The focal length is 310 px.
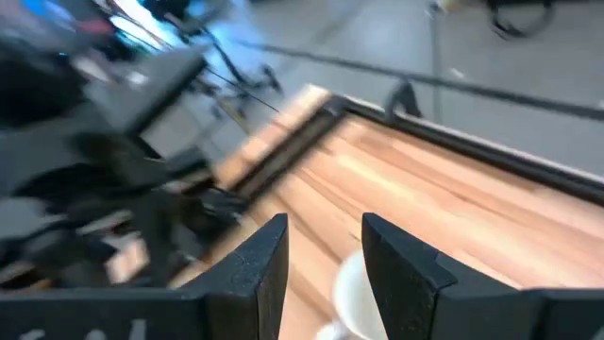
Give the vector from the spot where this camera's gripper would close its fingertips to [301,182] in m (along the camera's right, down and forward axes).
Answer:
(-0.009, -0.001, 0.462)

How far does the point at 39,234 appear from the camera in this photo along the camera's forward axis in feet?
0.71

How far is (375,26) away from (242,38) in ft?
6.40

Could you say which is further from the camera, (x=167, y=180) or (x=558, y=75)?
(x=558, y=75)

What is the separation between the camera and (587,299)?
0.04m

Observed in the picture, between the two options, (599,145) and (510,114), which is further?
(510,114)

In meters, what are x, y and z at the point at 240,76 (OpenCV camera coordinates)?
(-0.567, -0.902, 2.862)

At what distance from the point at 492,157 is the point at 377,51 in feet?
7.31

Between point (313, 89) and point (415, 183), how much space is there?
1.256 feet

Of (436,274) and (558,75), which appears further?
(558,75)

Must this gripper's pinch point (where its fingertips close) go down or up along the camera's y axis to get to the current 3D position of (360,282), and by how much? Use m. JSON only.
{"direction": "down", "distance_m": 0.088}

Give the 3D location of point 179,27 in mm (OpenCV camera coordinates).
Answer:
(-920, -1106, 2311)

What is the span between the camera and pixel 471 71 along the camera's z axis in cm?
182.6

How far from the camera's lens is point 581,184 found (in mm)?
353

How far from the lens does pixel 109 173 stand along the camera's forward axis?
0.746ft

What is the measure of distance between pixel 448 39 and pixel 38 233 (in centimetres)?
247.4

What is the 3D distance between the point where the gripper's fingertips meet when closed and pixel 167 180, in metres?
0.18

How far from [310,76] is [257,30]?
176.2 centimetres

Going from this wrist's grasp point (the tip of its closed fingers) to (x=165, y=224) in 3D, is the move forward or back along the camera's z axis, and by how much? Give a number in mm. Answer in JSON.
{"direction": "forward", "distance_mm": 137}

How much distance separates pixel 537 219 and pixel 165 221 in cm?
41.1

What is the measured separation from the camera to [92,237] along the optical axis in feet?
0.79

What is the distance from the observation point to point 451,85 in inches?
71.77

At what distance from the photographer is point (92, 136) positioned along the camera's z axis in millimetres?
202

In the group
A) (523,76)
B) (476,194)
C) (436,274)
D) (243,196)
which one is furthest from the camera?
(523,76)

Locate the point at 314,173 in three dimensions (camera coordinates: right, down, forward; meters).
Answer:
(0.026, 0.000, 0.572)

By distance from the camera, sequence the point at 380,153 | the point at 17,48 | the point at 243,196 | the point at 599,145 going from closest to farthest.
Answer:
the point at 17,48 < the point at 380,153 < the point at 243,196 < the point at 599,145

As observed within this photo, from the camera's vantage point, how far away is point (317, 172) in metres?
0.57
